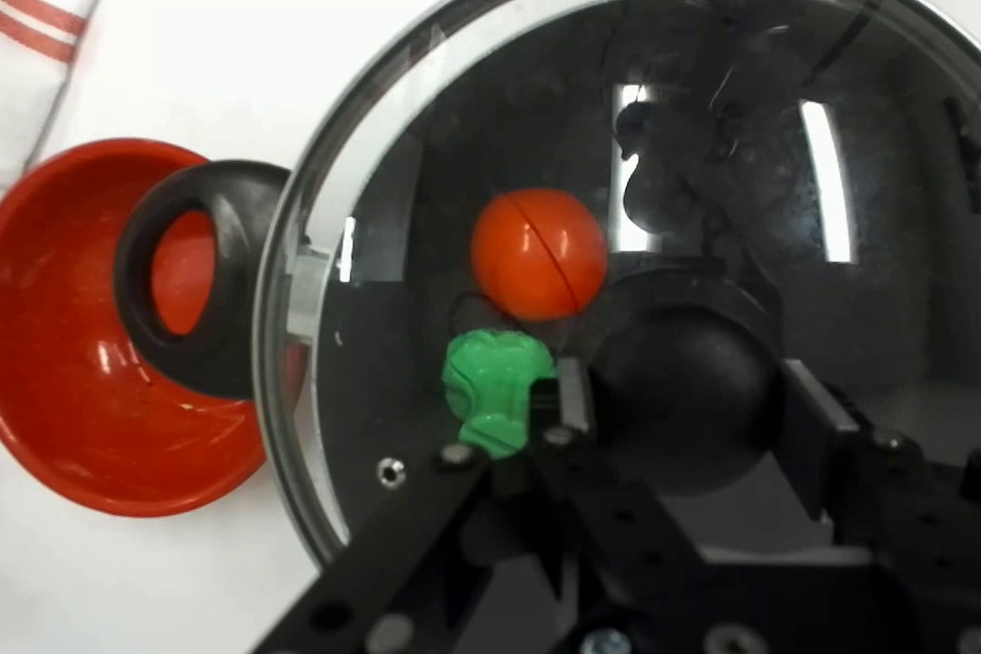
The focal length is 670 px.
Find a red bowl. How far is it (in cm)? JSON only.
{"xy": [57, 363], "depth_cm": 31.7}
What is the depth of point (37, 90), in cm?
33.2
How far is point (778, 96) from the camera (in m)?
0.200
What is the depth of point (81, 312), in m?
0.323
